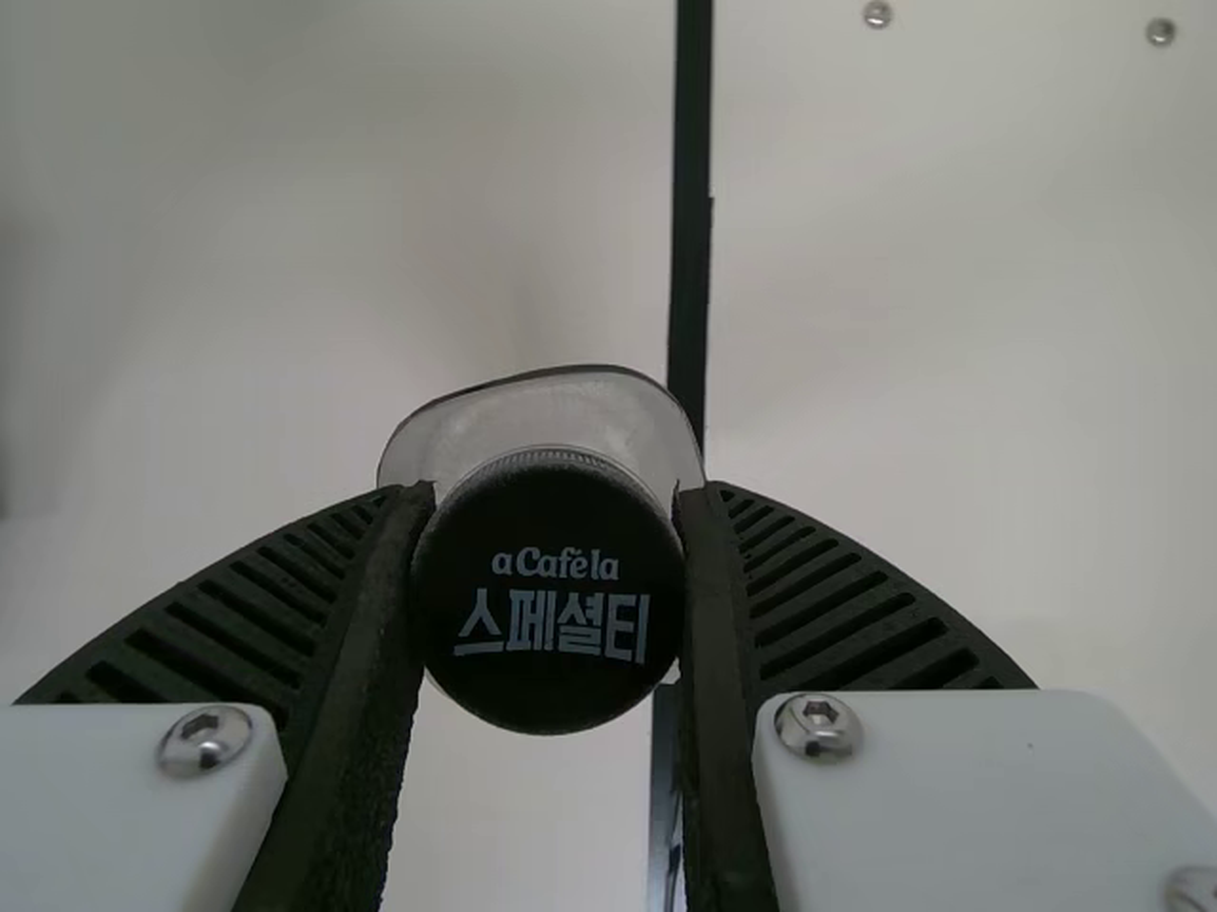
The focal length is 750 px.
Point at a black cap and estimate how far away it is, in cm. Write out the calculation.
Position in the image: (546, 574)
Edges: (547, 449), (547, 732)
Size in pixels = 732 - 449 = 283 px
Physical size ≈ 3.8 cm
Distance = focal length × physical size / size in pixels = 750 × 3.8 / 283 = 10.1 cm
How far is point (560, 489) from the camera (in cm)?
9.6
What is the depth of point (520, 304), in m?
0.345
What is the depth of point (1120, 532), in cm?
34.9
